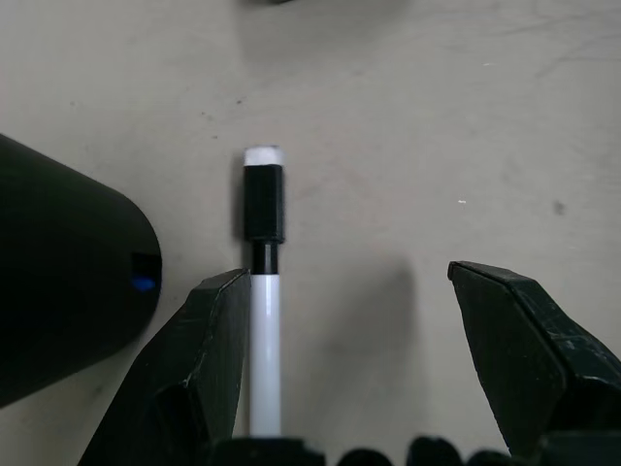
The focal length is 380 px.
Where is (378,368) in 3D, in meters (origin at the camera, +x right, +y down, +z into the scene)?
(0.022, 0.040, 0.116)

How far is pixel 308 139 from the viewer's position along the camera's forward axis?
4.82 inches

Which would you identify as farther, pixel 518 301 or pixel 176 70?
pixel 176 70

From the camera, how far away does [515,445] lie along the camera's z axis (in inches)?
2.85

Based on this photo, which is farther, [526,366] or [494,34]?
[494,34]

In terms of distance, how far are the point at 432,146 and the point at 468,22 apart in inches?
1.70

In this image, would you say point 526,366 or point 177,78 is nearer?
point 526,366

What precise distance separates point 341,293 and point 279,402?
3.8 cm

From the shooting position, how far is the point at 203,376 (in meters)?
0.06

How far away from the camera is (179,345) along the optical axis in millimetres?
67

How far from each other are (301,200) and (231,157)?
0.03 m

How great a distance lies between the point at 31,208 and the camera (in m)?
0.08

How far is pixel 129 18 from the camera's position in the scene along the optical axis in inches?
5.04

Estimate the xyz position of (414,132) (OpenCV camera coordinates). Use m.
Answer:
(0.034, -0.033, 0.121)

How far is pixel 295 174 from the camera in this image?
12.2 centimetres

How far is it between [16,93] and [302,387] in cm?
13.5

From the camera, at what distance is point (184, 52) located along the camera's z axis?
126 mm

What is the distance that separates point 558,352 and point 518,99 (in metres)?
0.09

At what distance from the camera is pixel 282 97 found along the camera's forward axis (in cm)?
12.4

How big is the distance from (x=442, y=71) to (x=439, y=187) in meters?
0.04

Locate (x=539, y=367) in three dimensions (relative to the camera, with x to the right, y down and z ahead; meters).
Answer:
(0.041, 0.023, 0.066)
